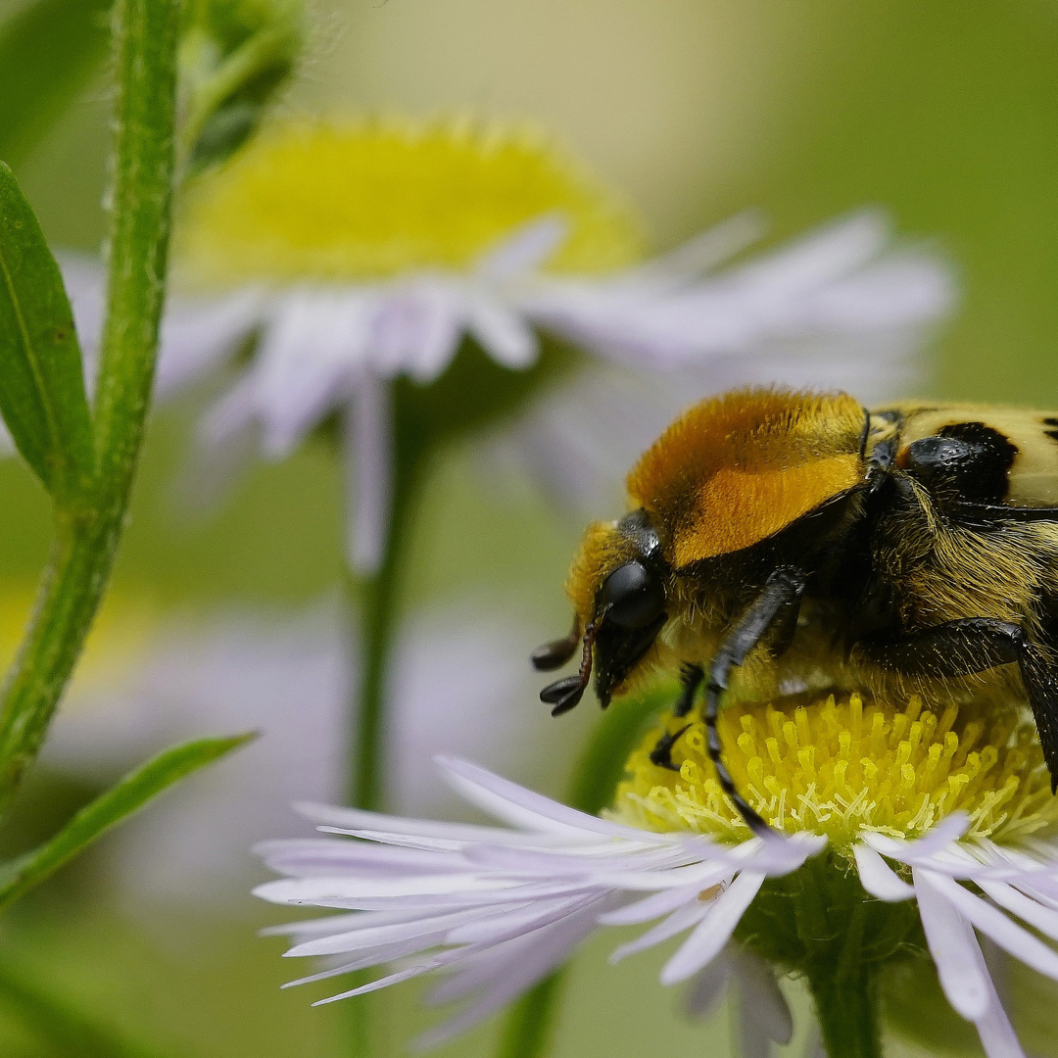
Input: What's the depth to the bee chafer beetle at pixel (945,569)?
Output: 3.9 cm
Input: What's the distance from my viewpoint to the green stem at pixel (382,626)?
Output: 4.9 cm
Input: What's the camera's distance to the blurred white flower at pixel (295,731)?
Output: 7.1 cm
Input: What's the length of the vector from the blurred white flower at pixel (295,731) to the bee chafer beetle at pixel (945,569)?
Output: 3.6 cm
